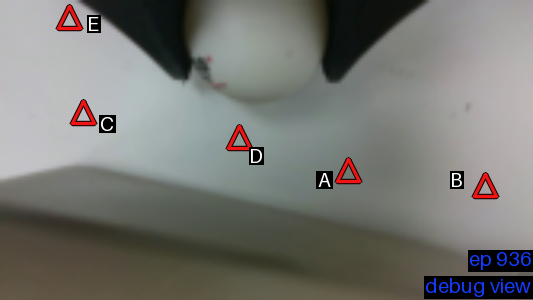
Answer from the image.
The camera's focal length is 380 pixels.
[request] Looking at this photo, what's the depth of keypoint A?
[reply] 5.5 inches
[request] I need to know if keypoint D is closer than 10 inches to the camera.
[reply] Yes
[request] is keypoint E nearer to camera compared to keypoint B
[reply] Yes
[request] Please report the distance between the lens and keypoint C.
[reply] 5.1 inches
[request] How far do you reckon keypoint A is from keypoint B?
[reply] 2.1 inches
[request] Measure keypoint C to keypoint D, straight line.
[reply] 2.1 inches
